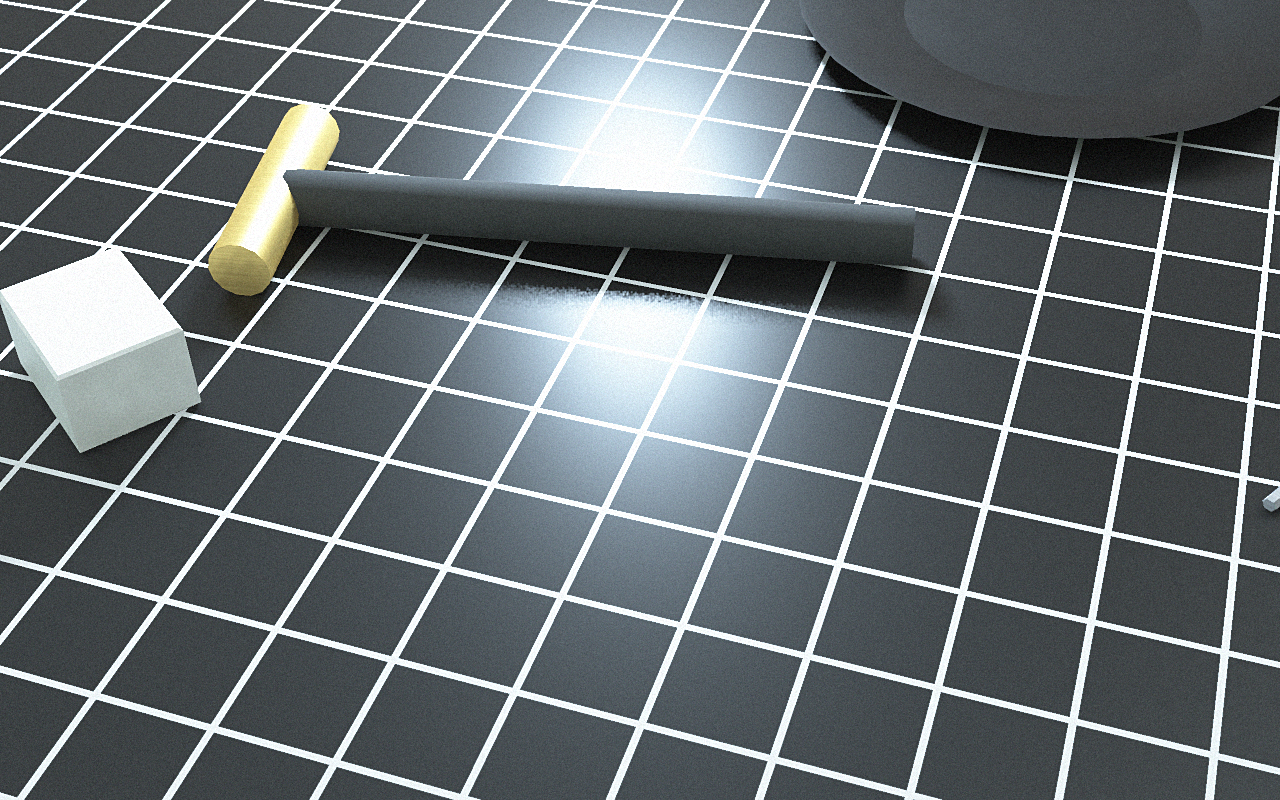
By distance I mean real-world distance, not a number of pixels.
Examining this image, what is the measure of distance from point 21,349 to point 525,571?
23.0 cm

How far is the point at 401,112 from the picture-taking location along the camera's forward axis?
0.833m

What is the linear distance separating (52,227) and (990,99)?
0.438 metres

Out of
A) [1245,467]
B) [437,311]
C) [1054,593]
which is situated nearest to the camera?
[1054,593]

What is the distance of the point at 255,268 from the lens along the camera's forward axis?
0.716 meters

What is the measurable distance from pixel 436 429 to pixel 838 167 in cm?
24.5

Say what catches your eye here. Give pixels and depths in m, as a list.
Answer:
- block (100, 348): 0.641 m

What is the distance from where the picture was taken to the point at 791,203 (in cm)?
72.7

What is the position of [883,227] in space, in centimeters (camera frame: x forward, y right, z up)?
(71.7, 10.2, 7.2)

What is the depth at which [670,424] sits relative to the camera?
26.05 inches

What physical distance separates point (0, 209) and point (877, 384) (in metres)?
0.407

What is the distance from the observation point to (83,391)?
639 millimetres

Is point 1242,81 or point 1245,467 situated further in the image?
point 1242,81

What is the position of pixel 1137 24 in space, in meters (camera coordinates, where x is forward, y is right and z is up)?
(0.876, 0.255, 0.193)

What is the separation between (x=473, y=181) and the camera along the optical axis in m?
0.744

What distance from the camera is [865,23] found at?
869 millimetres

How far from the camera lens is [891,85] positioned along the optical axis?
816mm

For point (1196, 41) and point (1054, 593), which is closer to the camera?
point (1054, 593)
